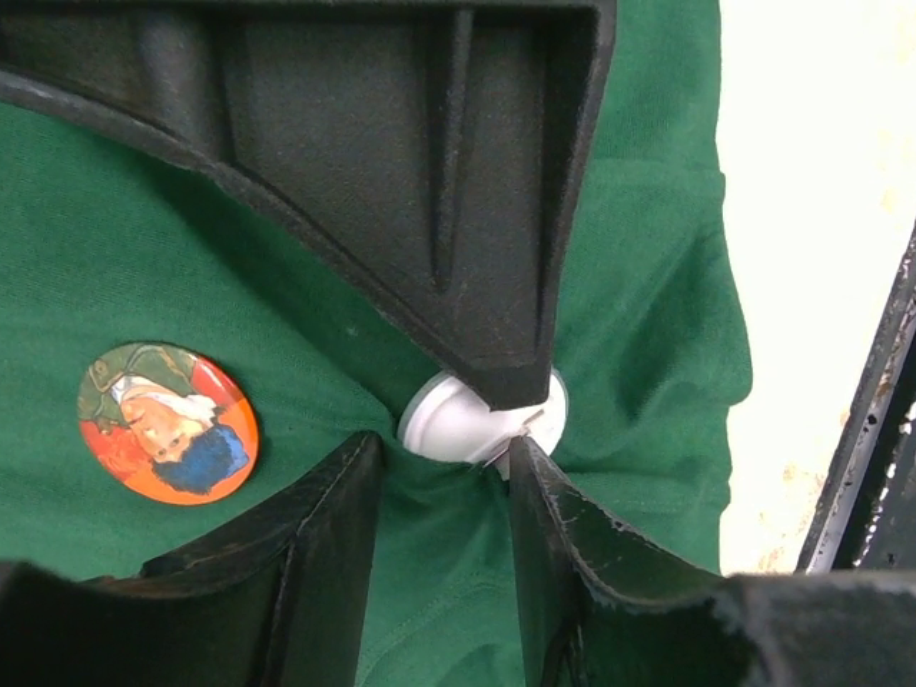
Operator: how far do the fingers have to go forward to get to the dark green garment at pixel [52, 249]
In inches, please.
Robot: Looks like 1.5 inches.
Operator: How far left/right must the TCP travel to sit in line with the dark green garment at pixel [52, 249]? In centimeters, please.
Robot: Close to 9.8 centimeters left.
